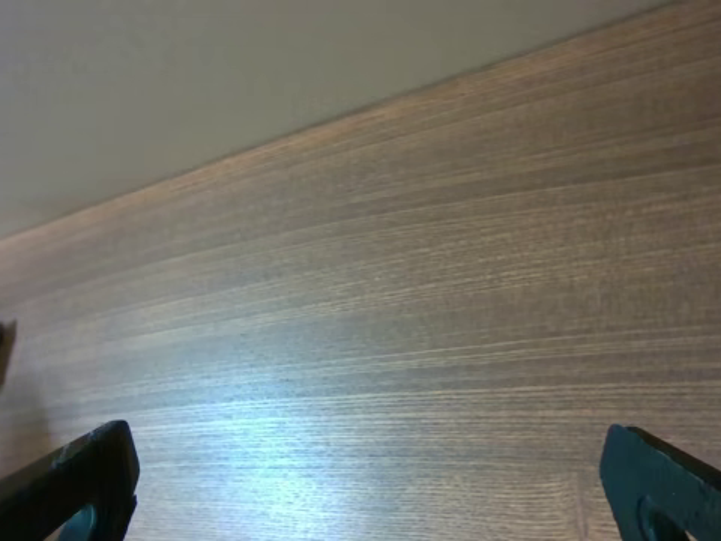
3D distance between point (613, 250) and point (84, 395):
0.432 m.
camera-nearest of point (203, 66) and point (613, 250):
Point (613, 250).
camera range to point (84, 395):
0.430 m.
point (179, 26) range from camera:
0.326 m.
point (371, 245) z distance from camera:
0.350 m.
distance camera to point (619, 173):
0.287 m.
measured depth of point (392, 340):
0.315 m.
